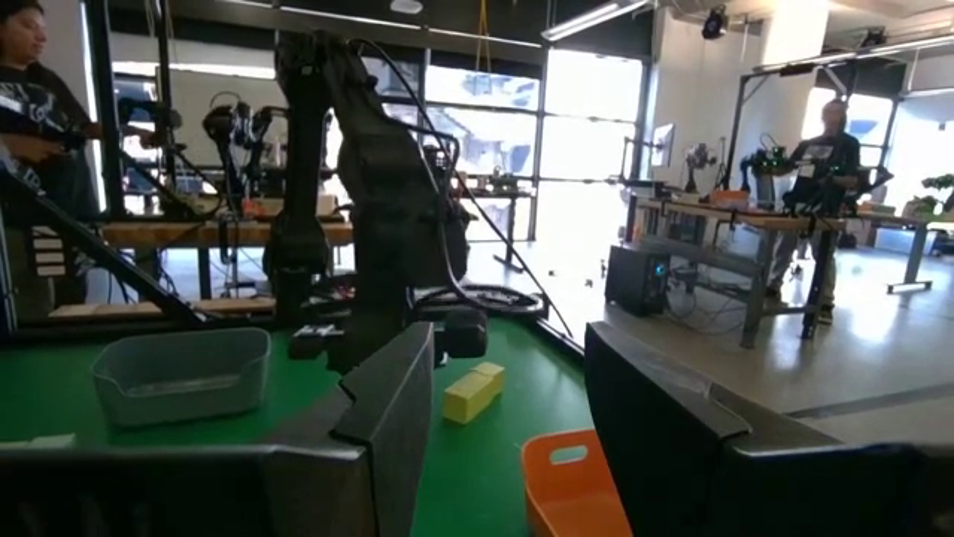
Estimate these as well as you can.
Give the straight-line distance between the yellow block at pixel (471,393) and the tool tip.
415 mm

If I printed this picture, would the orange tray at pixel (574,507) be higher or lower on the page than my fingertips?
lower

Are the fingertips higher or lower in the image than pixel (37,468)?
higher

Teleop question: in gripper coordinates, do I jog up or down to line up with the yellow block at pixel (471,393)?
down

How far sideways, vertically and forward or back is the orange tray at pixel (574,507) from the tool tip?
right by 66 mm, then down by 250 mm, then forward by 190 mm

